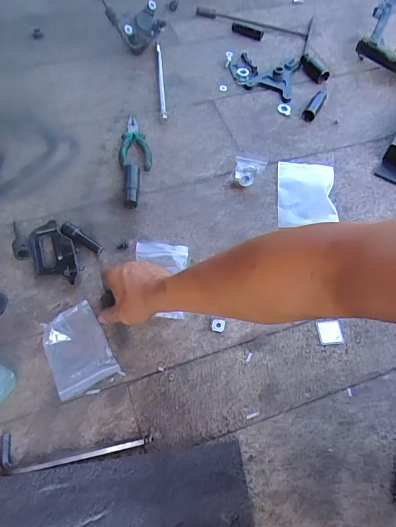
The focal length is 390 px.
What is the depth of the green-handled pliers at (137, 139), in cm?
71.9
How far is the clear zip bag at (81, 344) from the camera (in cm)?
52.6
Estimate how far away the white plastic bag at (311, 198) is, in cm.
68.0
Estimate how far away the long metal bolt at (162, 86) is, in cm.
81.0
